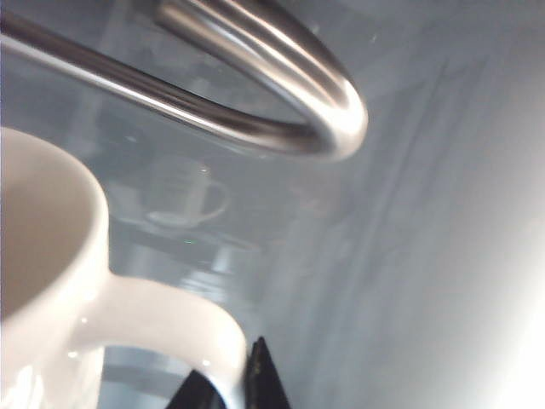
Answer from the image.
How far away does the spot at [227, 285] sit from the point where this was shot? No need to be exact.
38 centimetres

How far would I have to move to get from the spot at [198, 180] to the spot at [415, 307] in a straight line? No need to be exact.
25 centimetres

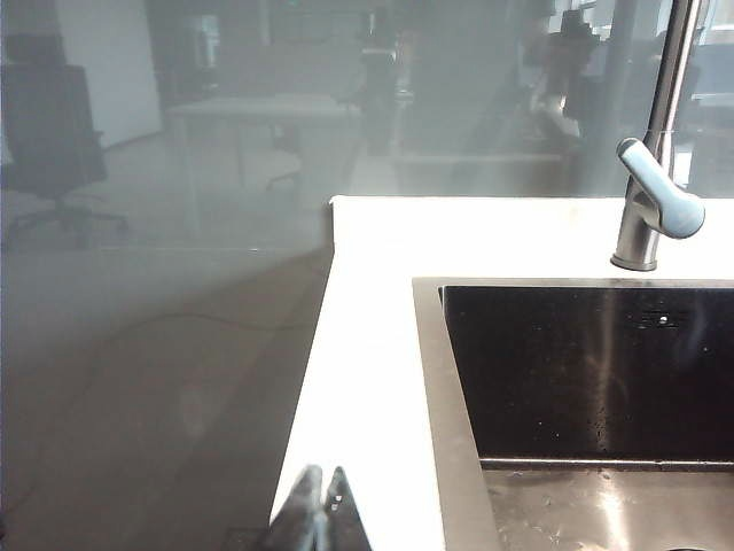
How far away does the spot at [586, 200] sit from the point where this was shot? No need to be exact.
61 centimetres

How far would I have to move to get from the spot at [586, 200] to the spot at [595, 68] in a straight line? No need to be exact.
14 centimetres

